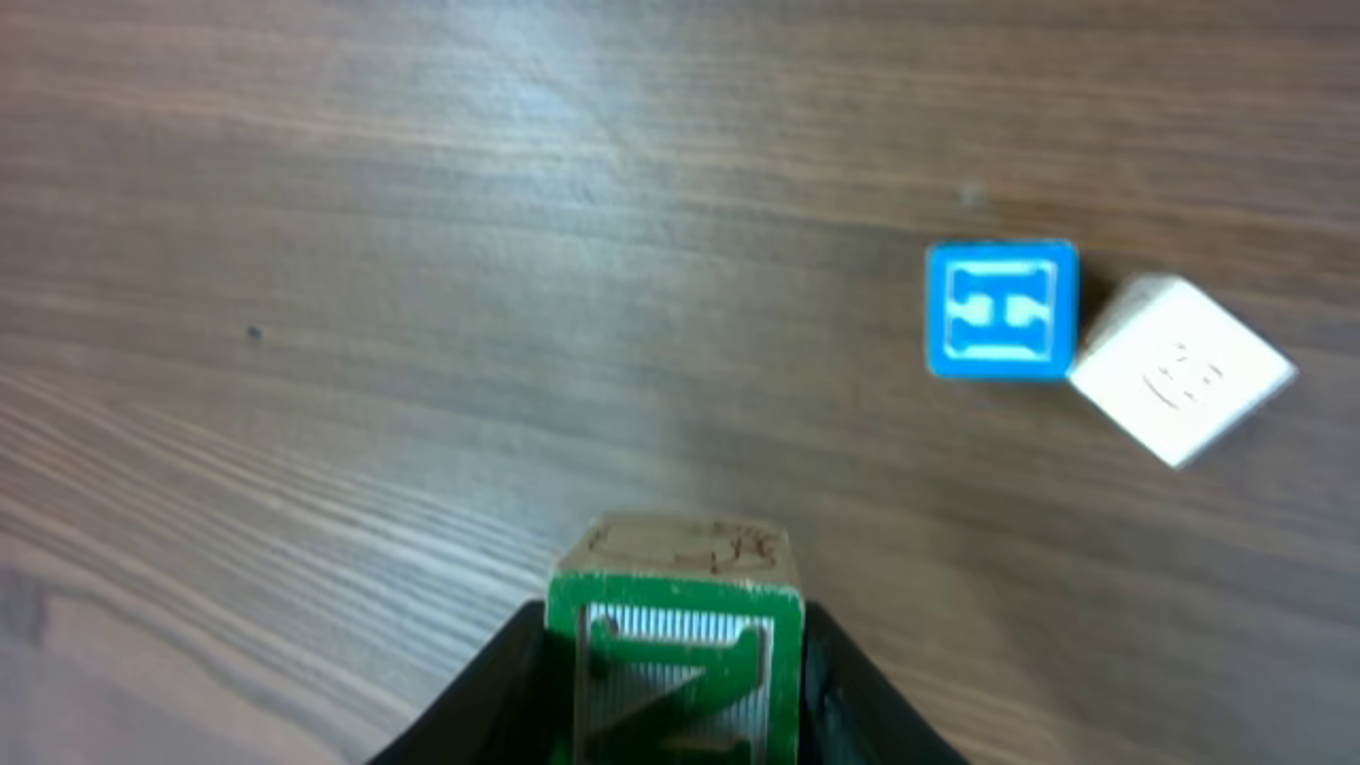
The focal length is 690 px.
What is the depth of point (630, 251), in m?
0.21
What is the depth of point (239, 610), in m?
0.30
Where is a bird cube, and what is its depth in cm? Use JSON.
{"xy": [672, 591], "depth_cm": 8.0}
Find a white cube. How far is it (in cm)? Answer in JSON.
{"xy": [1178, 370], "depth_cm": 14.5}
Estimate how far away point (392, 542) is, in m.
0.27
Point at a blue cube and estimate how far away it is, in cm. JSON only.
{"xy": [999, 283], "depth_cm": 15.4}
